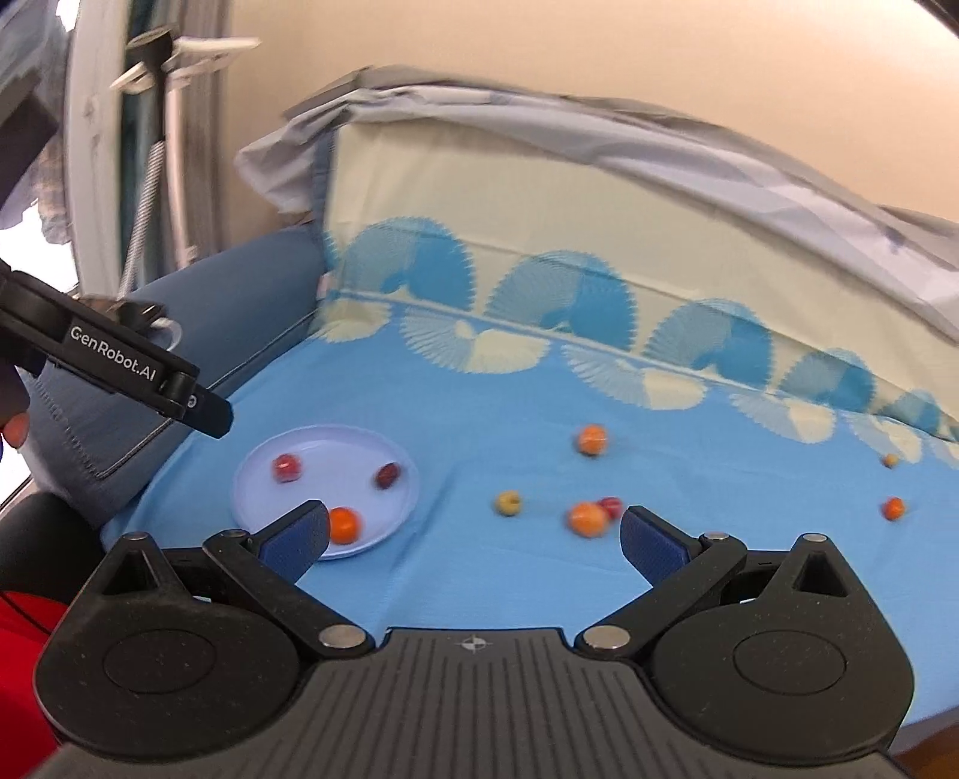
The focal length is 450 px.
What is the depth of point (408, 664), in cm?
5.2
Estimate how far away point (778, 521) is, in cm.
46.8
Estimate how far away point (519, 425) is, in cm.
60.6
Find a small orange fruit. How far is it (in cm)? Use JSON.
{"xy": [587, 520], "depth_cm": 44.0}
